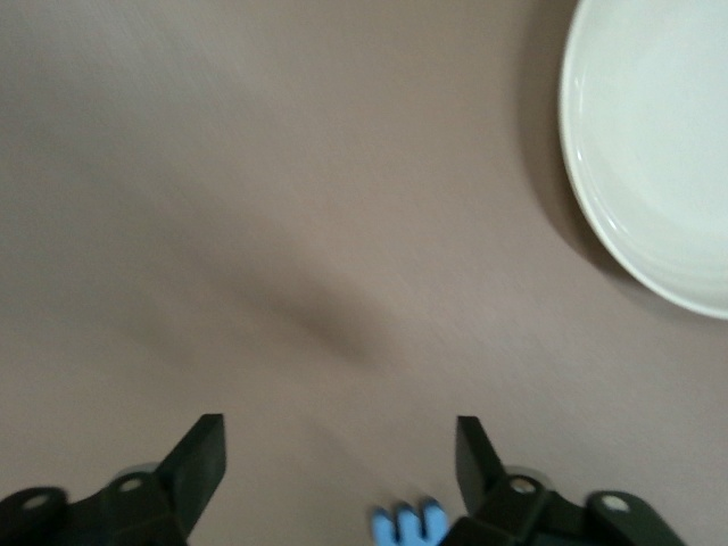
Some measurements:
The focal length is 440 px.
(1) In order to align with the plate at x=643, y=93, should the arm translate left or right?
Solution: right
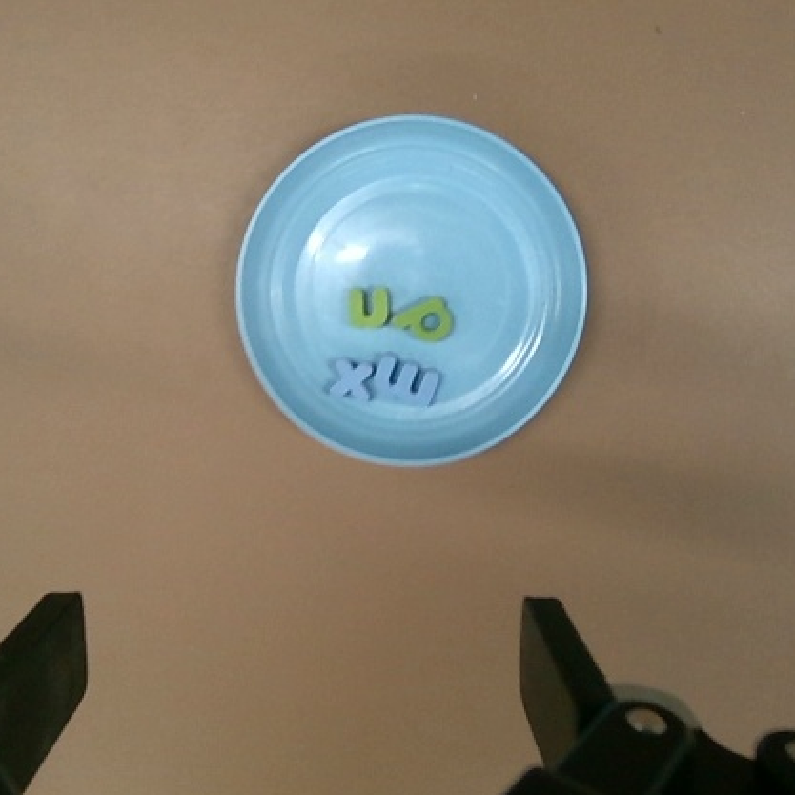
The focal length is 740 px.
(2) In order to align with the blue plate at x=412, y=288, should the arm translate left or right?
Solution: right
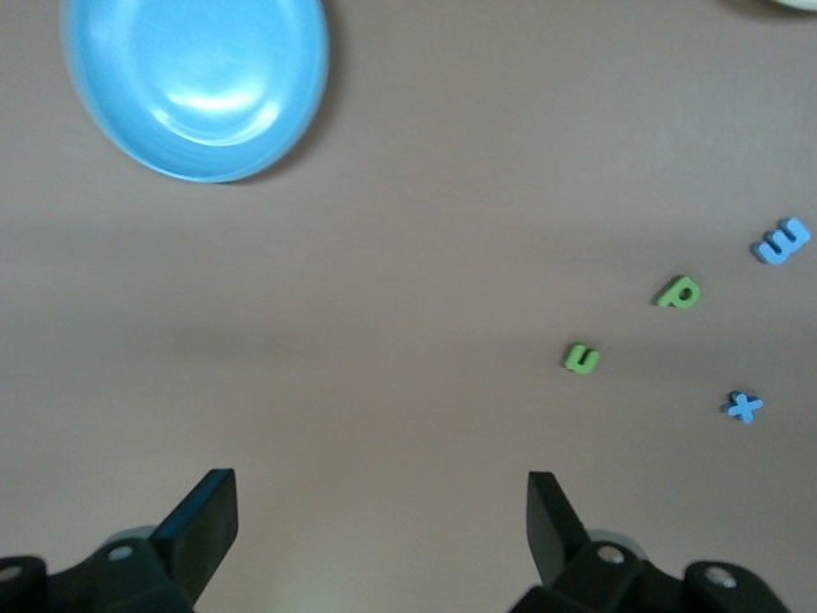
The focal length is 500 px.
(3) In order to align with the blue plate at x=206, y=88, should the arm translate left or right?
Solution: left
